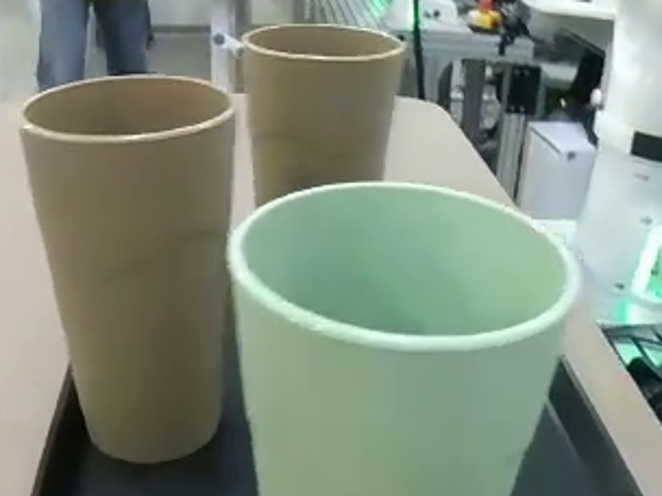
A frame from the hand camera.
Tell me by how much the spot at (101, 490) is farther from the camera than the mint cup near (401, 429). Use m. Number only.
0.156
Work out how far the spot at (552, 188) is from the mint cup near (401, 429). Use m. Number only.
2.039
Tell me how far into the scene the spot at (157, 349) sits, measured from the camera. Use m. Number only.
0.312
